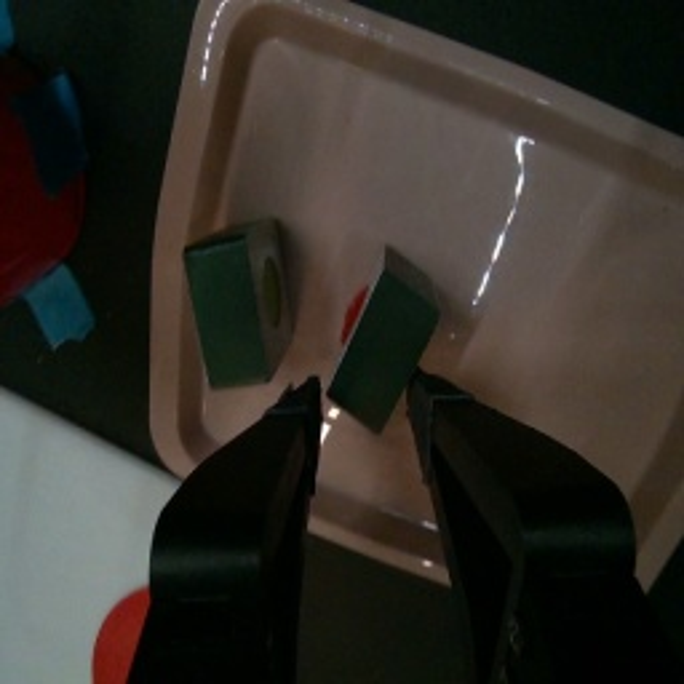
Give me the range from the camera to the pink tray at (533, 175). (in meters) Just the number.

0.154

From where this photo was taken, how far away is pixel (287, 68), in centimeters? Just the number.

15.3

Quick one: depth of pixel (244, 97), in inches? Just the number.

6.1

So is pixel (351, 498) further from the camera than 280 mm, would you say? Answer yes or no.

no

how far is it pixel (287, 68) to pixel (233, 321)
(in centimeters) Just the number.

7.6

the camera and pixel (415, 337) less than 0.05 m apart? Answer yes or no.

no

